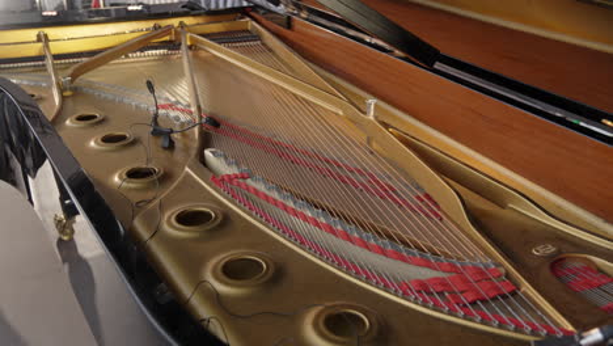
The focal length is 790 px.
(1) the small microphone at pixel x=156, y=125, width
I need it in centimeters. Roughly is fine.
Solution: Approximately 5 cm.
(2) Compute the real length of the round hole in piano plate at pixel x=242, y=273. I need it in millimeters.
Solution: Approximately 111 mm.
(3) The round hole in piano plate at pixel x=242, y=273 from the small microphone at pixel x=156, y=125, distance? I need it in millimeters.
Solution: Approximately 631 mm.
